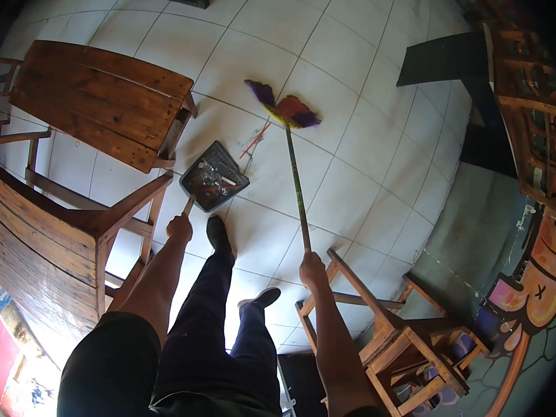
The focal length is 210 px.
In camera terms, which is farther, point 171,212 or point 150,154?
point 171,212

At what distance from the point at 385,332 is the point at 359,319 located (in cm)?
121.9

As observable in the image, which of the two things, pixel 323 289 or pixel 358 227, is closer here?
pixel 323 289

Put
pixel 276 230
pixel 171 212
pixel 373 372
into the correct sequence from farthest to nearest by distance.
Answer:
pixel 276 230
pixel 171 212
pixel 373 372

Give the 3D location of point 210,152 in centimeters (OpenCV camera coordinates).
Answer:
(-31.7, -26.7, 95.7)

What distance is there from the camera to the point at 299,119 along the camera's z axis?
0.992 meters

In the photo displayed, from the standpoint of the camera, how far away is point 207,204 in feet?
3.313

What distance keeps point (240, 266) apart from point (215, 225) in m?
0.342

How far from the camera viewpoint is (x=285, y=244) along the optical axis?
1.249 m

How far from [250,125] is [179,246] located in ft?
2.301

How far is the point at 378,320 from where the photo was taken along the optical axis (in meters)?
0.744

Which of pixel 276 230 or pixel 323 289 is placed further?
pixel 276 230

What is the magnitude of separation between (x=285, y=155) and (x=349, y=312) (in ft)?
4.646

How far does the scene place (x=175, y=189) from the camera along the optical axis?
3.235ft

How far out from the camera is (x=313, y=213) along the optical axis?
1.218 meters

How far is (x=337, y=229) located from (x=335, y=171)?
361 mm

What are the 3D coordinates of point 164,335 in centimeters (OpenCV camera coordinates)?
(-17.1, 19.4, 25.0)

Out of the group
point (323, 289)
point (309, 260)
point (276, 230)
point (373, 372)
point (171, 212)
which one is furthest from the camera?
point (276, 230)

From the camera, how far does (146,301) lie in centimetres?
27.1

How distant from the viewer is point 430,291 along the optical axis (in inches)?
51.75

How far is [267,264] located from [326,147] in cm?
75.8

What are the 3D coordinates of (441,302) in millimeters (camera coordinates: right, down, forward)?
(1279, 702, 1162)

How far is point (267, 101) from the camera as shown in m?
0.924
